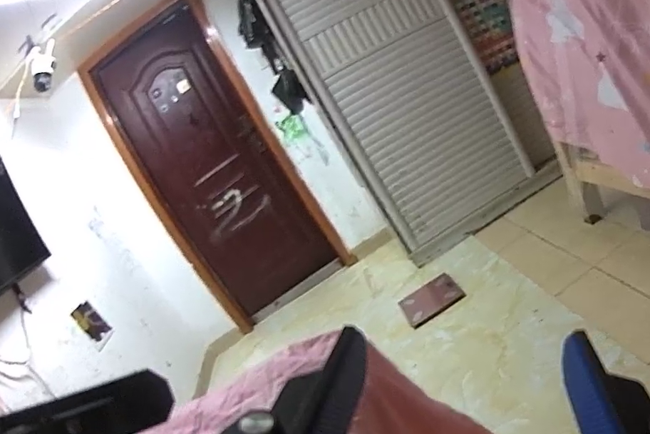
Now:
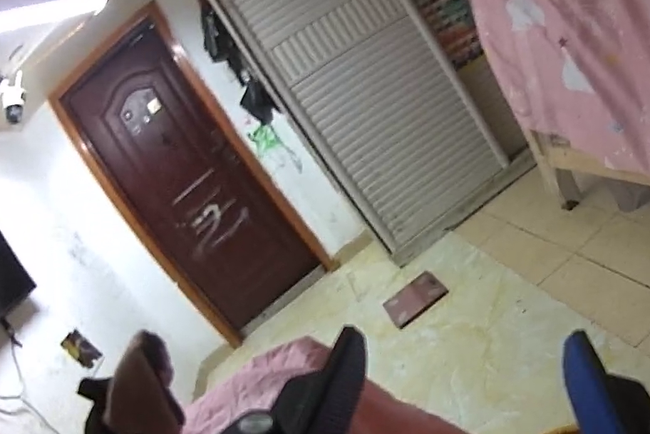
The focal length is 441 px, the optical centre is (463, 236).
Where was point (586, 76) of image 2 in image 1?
[622, 93]
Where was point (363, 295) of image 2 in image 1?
[379, 292]
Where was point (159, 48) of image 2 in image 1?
[192, 30]
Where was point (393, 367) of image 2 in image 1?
[405, 367]
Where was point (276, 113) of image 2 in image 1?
[307, 103]
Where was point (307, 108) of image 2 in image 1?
[339, 102]
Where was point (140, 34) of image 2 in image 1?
[174, 14]
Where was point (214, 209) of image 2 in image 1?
[236, 194]
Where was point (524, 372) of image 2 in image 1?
[536, 382]
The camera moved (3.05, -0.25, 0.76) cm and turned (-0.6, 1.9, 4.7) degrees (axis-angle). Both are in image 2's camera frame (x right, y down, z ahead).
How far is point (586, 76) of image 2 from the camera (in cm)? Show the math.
Same point in image 1: (622, 93)
Lens distortion: too large to triangulate
Depth ≈ 117.2 cm
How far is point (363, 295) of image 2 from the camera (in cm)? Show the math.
Same point in image 1: (379, 292)
Lens distortion: small
Without the rotation = (379, 292) rotated by (0.6, -1.9, -4.7) degrees = (369, 295)
Disparity in x = 369 − 363 = 6 px, too small to triangulate
Depth ≈ 217.9 cm
